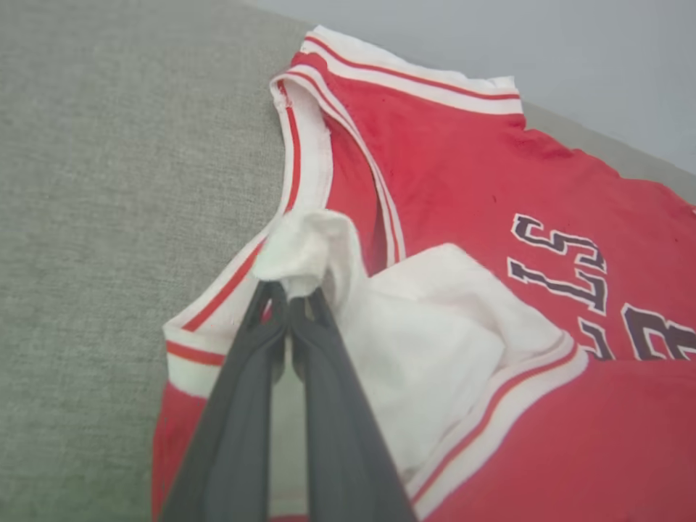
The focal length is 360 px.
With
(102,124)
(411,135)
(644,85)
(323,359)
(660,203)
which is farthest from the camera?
(644,85)

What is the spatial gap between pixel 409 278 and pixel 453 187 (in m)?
0.094

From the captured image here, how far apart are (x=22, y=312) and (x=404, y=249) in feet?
0.480

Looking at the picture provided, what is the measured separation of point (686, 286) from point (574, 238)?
101 millimetres

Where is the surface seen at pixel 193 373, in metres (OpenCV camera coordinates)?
(-0.049, 0.036, 0.109)

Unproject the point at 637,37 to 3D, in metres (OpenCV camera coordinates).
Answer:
(0.382, -0.295, 0.489)

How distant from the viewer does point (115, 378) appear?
0.334ft

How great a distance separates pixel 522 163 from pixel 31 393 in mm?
289

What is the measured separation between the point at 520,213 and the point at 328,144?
125 mm

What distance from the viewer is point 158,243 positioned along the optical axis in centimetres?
12.7

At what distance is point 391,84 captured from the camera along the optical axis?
22.7 centimetres

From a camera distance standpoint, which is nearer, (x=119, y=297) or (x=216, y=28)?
(x=119, y=297)

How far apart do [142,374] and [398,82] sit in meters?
0.219

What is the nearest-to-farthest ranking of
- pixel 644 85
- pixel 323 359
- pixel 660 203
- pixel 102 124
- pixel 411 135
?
pixel 323 359 → pixel 102 124 → pixel 411 135 → pixel 660 203 → pixel 644 85

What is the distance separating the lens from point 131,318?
0.111 metres

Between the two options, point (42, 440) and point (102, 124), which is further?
point (102, 124)

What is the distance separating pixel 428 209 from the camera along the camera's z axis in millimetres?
194

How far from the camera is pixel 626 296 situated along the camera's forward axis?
0.750 ft

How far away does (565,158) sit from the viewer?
0.956 ft

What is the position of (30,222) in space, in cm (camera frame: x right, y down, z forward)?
(-11.3, -1.3, 11.1)

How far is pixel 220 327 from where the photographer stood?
0.390 ft

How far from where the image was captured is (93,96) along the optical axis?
150mm

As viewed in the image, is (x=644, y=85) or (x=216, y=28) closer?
(x=216, y=28)
